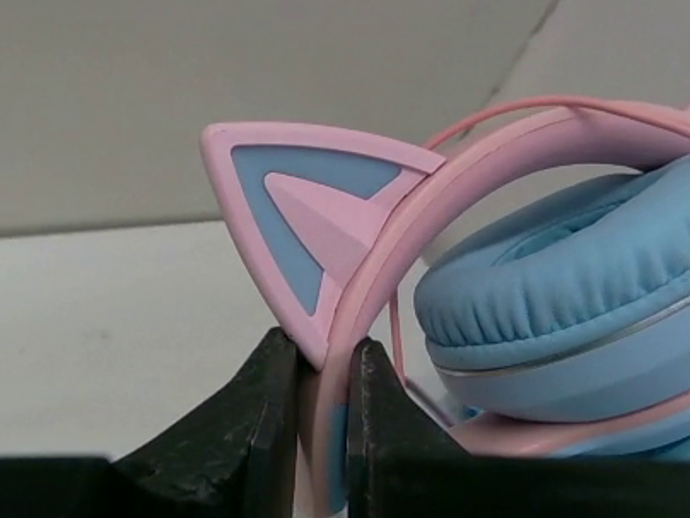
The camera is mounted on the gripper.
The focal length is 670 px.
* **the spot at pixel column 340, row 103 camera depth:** 84 cm
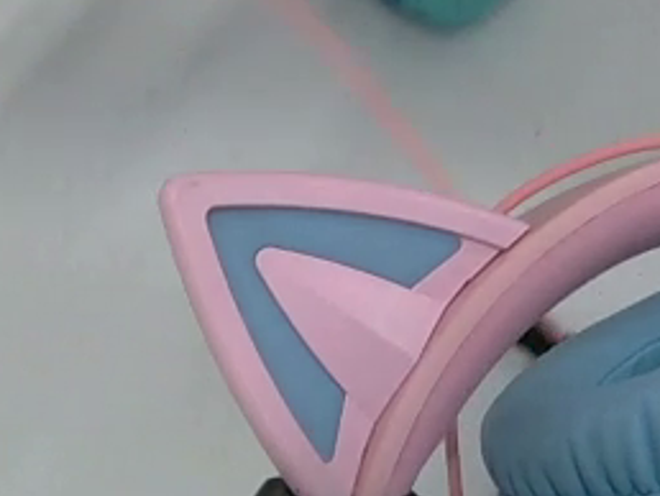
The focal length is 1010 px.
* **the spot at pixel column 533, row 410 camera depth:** 15 cm
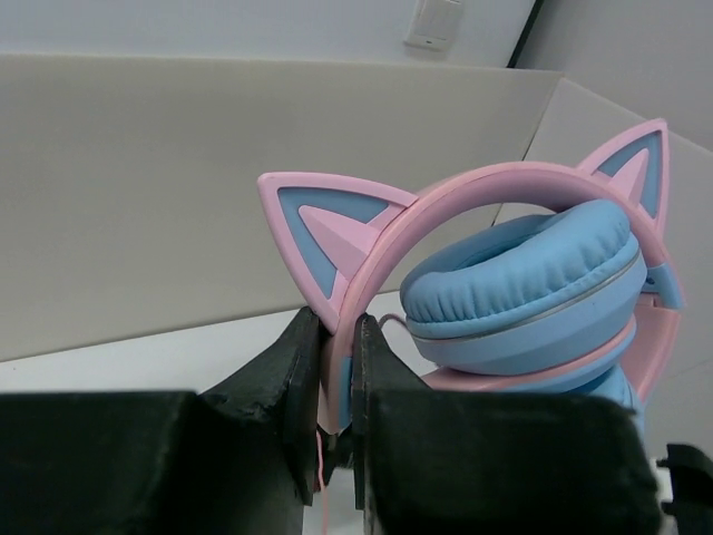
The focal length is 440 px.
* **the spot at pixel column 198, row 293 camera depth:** 80 cm
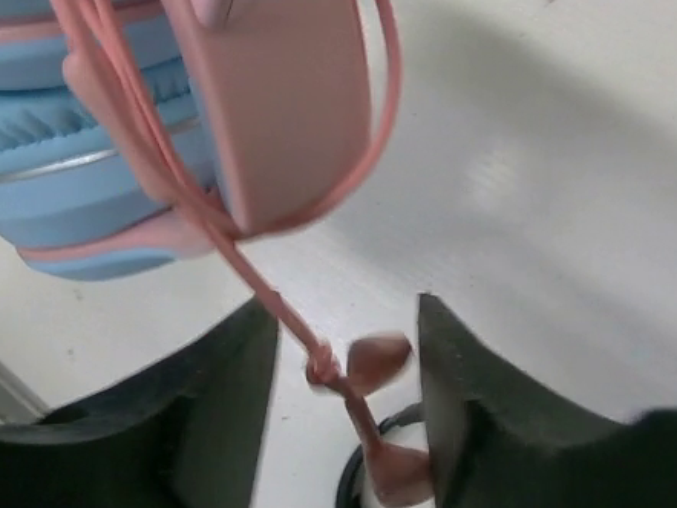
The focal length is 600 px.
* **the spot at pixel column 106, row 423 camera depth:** 7 cm
